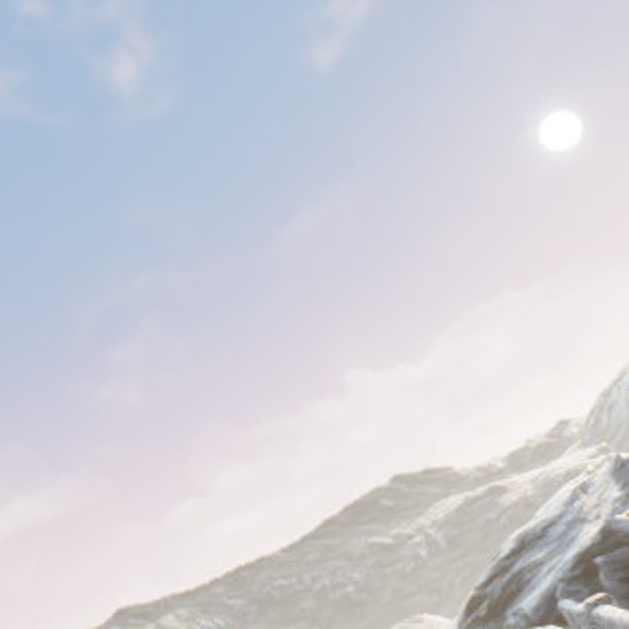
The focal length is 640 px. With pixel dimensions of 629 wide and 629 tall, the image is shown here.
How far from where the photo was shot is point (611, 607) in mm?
18314

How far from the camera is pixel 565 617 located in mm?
24504

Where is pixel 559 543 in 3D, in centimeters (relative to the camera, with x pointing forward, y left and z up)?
(3000, -1033, -1011)

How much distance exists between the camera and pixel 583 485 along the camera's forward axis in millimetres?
32849

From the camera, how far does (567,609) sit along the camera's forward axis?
23.3 m

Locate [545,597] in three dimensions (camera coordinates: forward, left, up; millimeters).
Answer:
(26208, -8514, -10930)

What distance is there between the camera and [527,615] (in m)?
26.5

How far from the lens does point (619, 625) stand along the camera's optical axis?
1694 cm

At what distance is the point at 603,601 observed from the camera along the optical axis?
1931cm

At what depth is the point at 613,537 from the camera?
2414 centimetres

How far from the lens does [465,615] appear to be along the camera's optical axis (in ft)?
111
